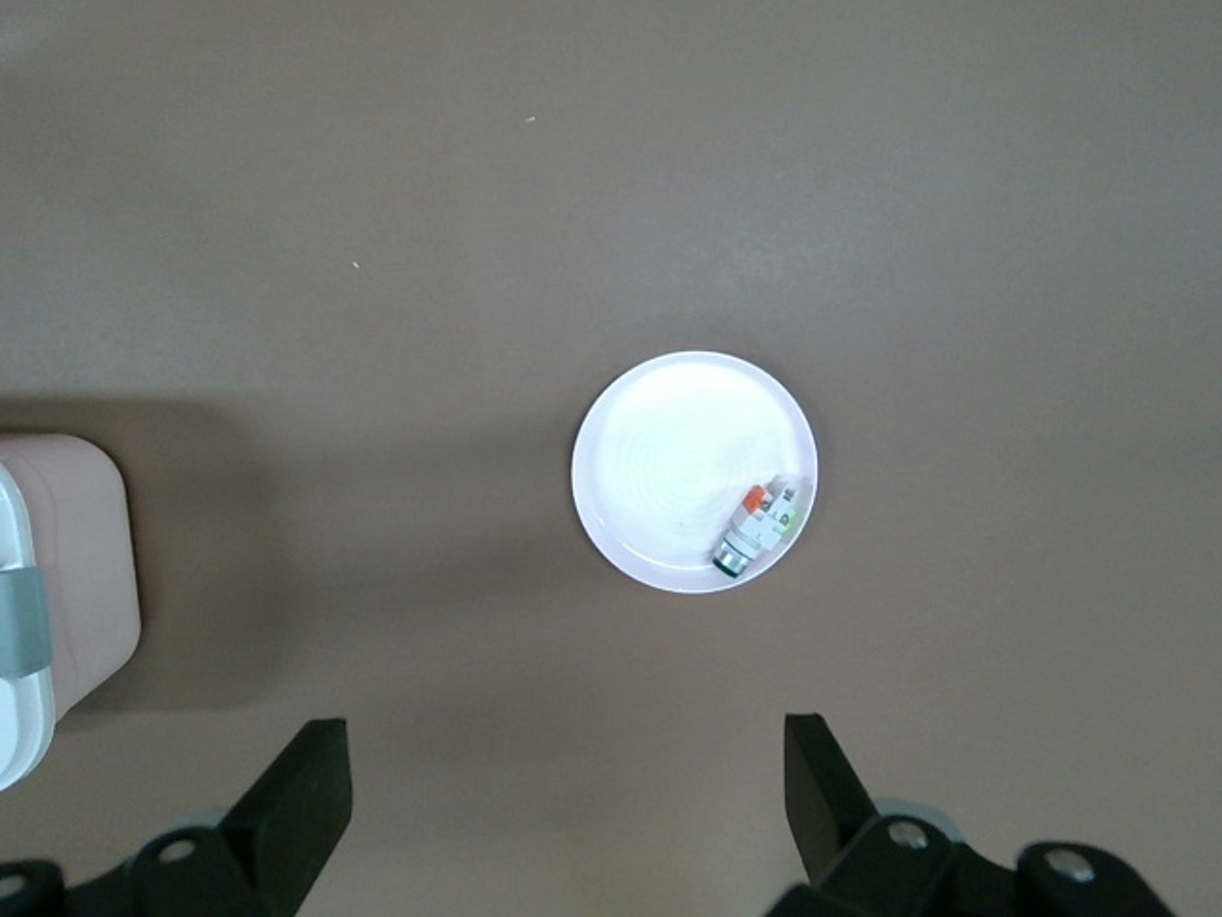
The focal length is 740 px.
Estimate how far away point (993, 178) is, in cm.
53.8
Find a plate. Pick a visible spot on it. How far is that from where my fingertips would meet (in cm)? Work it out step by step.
Where the fingertips would meet: pixel (566, 730), depth ≈ 16.4 cm
Plate: pixel (694, 428), depth ≈ 56.6 cm
Forward = object depth − fingertip depth = 56.6 − 16.4 = 40.2 cm
Right of the fingertips ≈ 7.1 cm
Down from the fingertips ≈ -8.5 cm
Total distance = √(forward² + right² + down²) = √(40.2² + 7.1² + (-8.5)²) = 41.7 cm
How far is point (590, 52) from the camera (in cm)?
52.6
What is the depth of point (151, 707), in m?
0.609
